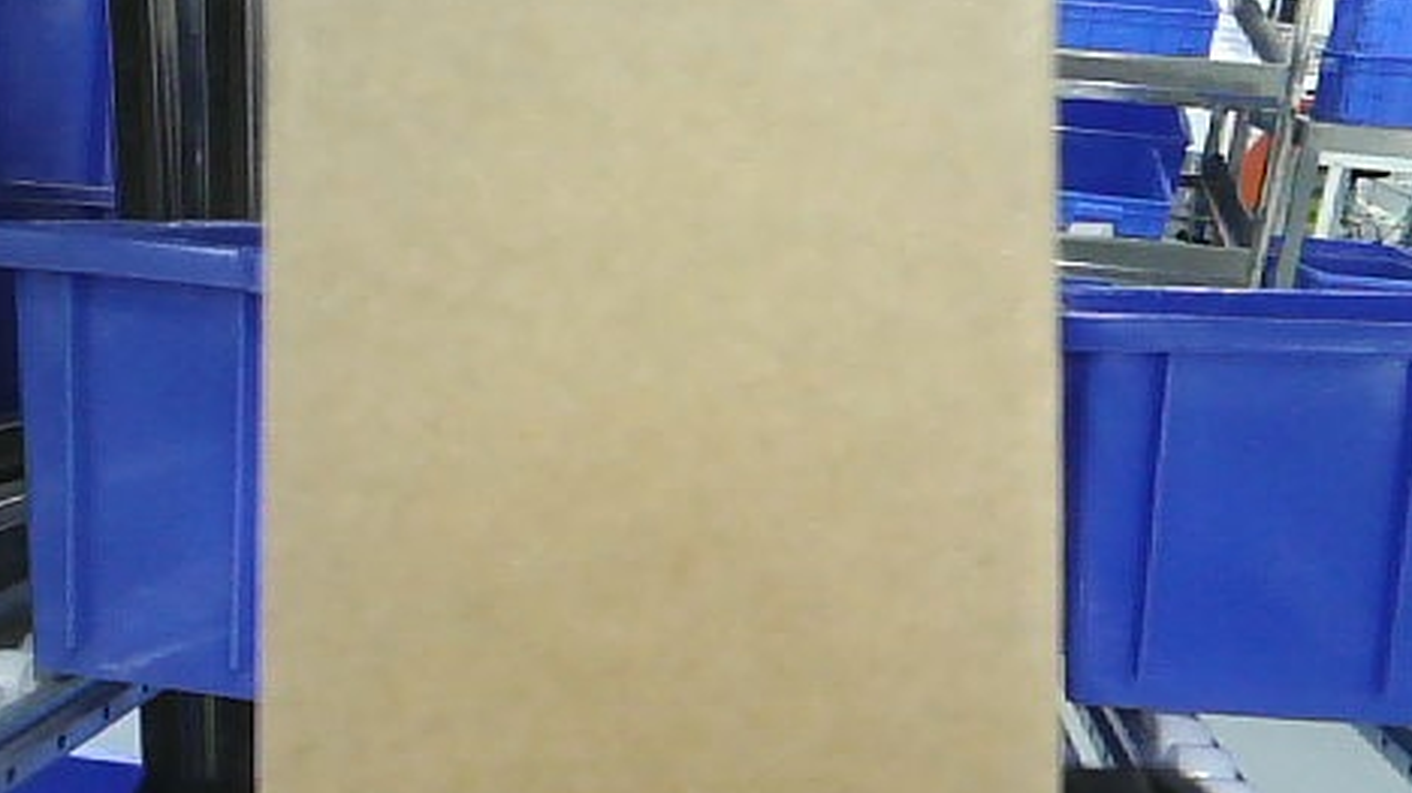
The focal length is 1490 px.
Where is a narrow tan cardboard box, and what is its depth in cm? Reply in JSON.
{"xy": [659, 514], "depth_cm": 8.5}
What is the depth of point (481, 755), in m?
0.086
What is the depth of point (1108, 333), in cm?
59.2
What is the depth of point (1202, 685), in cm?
62.7
